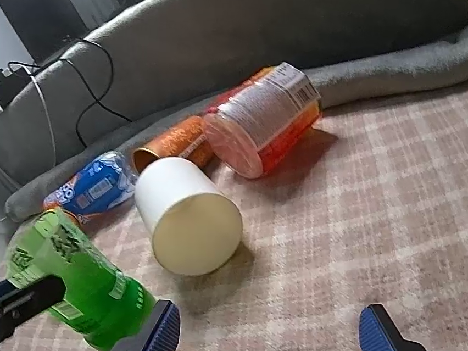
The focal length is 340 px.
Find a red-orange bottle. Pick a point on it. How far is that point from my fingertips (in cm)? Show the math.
Where the fingertips would meet: at (268, 315), depth ~ 12.9 cm
Red-orange bottle: at (253, 128), depth ~ 28.0 cm
Forward = object depth - fingertip depth = 28.0 - 12.9 = 15.1 cm
Right of the fingertips ~ -1.2 cm
Down from the fingertips ~ -11.6 cm
Total distance = sqrt(forward**2 + right**2 + down**2) = sqrt(15.1**2 + (-1.2)**2 + (-11.6)**2) = 19.1 cm
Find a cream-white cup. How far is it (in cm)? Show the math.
Position in the image: (195, 228)
Edge pixels: (152, 248), (215, 185)
Size in the image = sqrt((215 - 152)**2 + (248 - 185)**2) = 89 px
Actual size ~ 6.6 cm
Depth = focal length * actual size / size in the image = 340 * 6.6 / 89 = 25.2 cm
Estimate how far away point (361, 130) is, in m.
0.326
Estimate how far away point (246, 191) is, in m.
0.331
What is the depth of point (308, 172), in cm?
31.5
